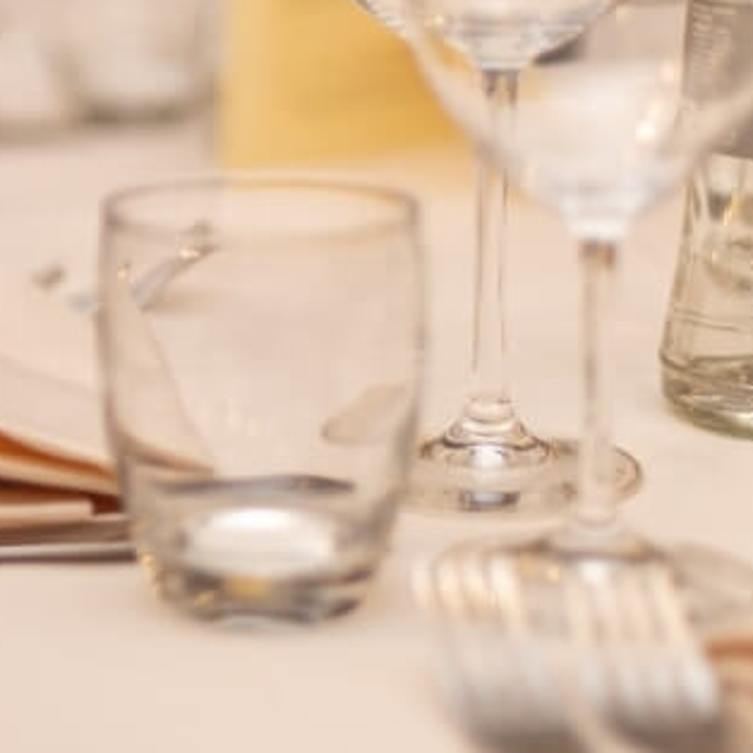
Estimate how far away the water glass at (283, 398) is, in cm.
120.5
